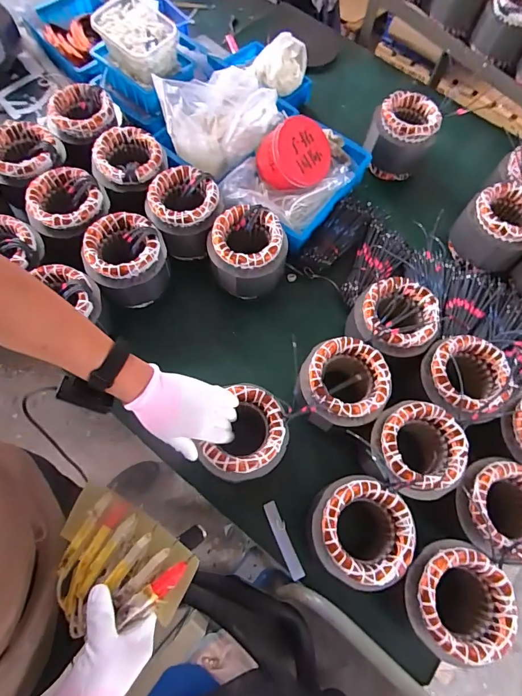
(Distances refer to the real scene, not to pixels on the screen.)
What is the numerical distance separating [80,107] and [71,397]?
0.72 metres

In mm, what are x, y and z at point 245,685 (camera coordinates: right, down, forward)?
(-18, 407, 480)

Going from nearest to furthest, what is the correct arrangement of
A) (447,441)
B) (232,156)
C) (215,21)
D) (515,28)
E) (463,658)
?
(463,658) < (447,441) < (232,156) < (515,28) < (215,21)

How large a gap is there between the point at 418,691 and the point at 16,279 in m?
0.73

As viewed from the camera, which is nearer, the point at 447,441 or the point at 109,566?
the point at 109,566

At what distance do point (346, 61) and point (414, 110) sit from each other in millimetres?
365

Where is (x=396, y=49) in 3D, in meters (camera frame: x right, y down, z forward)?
(0.759, -1.672, 2.226)

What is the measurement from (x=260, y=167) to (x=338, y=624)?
0.83 meters

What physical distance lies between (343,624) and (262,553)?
2.423 ft

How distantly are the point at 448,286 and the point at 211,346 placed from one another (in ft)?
1.68

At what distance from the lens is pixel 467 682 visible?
127.1 cm

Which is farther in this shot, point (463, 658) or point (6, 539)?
point (463, 658)

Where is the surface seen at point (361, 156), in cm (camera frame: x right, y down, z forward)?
(22.5, -42.6, 88.6)

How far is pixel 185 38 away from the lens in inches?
39.16

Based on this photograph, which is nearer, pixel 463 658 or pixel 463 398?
pixel 463 658

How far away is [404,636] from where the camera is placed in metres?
0.65

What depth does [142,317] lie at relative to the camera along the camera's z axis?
2.668 feet

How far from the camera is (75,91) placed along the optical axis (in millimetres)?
875

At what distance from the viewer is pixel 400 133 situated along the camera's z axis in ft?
2.87

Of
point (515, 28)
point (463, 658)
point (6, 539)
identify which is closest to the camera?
point (6, 539)

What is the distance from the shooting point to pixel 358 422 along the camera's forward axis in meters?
0.65

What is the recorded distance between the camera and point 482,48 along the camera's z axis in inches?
43.37

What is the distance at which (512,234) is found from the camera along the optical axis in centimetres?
77.3
